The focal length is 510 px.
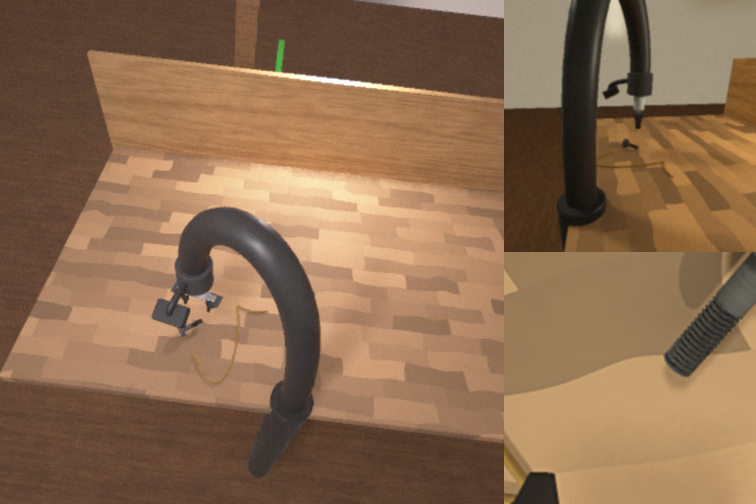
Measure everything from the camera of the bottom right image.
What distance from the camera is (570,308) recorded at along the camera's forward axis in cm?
18.7

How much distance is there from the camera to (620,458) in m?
0.215

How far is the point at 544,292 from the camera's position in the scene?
18.7 centimetres

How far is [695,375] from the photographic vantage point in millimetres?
191
